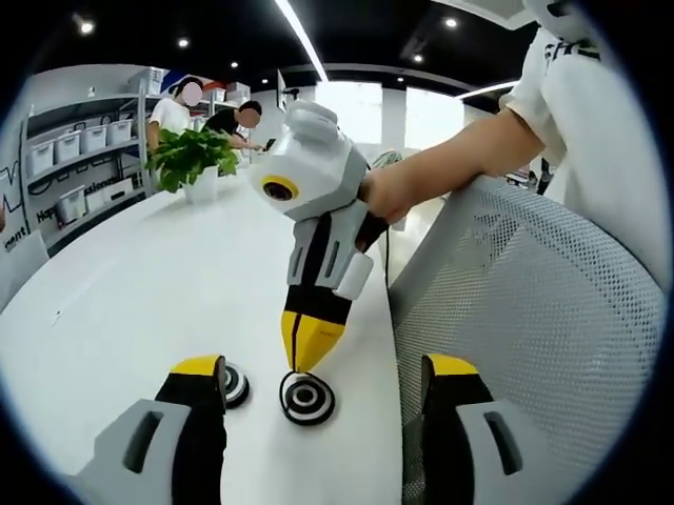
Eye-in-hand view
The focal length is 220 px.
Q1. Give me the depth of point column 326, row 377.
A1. Estimated at 183 mm.

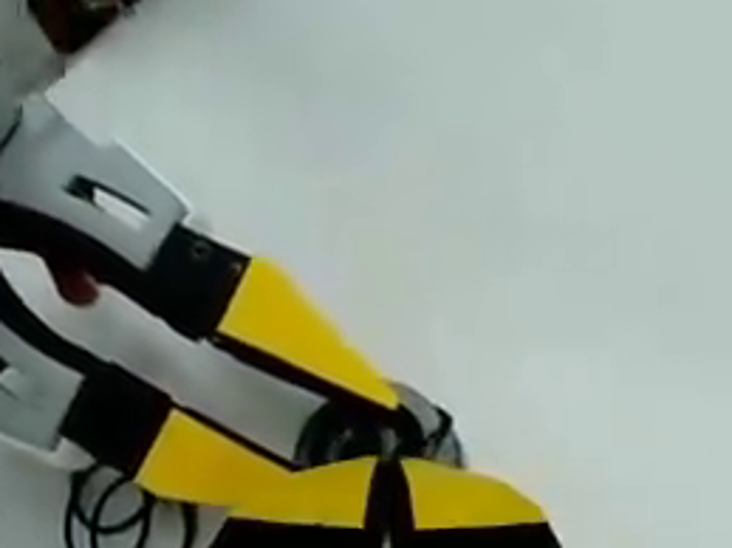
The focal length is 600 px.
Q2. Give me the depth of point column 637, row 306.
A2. Estimated at 158 mm.

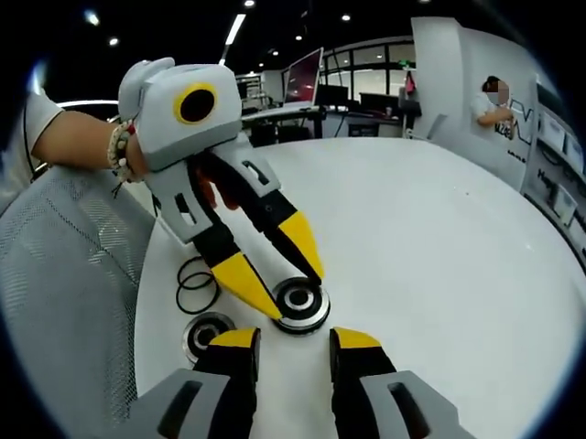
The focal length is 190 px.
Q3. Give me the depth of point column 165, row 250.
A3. Estimated at 199 mm.

